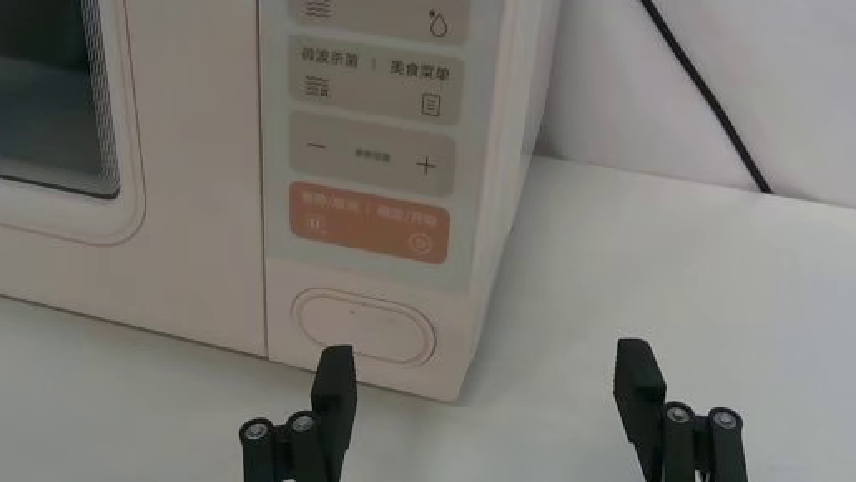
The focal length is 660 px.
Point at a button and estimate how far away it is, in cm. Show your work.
Location: (359, 328)
Endpoints: (292, 311), (434, 341)
Size in the image = √((434 - 292)² + (341 - 311)²) = 145 px
True size ≈ 5.6 cm
Depth = focal length × true size / size in the image = 660 × 5.6 / 145 = 25.5 cm
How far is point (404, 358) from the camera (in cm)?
24.9
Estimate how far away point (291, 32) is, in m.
0.208
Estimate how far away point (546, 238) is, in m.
0.399
